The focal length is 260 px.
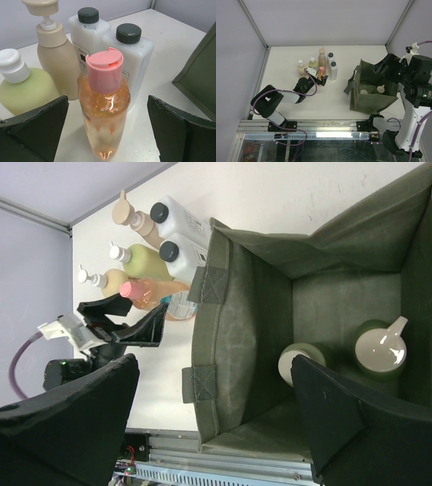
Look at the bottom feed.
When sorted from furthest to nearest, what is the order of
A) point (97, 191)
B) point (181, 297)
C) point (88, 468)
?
point (97, 191)
point (181, 297)
point (88, 468)

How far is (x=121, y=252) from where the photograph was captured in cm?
55.4

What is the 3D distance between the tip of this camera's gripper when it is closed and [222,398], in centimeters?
16.7

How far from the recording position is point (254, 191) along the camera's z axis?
0.580 meters

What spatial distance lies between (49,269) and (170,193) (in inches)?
21.63

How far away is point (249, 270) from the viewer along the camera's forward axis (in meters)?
0.325

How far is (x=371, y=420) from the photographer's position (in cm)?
7.2

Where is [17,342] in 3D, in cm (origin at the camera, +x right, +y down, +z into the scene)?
(-62.5, 5.2, 81.3)

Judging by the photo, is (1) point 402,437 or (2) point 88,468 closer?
(1) point 402,437

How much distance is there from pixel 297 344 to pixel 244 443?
17.5 cm

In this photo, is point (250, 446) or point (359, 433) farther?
point (250, 446)

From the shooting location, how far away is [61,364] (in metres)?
0.430

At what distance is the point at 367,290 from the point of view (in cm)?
45.1

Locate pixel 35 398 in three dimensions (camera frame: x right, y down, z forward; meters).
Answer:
(-0.058, 0.023, 0.084)

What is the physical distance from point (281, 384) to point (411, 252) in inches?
10.39

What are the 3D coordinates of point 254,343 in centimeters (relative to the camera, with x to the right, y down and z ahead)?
(4.9, 2.2, 33.9)

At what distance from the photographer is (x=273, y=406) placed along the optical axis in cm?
41.0

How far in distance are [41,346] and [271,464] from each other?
0.808 m

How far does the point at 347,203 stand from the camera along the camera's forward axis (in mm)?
478

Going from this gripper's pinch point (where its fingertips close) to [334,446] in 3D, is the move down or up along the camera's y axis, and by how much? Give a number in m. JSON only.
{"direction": "down", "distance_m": 0.026}

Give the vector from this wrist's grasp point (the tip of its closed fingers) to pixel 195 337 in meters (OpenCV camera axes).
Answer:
(-0.022, -0.005, 0.141)

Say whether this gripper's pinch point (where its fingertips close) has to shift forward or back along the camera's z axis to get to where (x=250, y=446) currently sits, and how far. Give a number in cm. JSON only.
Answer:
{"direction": "forward", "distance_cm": 9.9}

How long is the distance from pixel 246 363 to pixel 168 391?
382 mm

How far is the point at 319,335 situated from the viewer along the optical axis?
0.486 meters

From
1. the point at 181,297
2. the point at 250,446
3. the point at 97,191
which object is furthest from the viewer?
the point at 97,191

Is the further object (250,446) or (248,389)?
(248,389)

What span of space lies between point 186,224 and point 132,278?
21.4cm
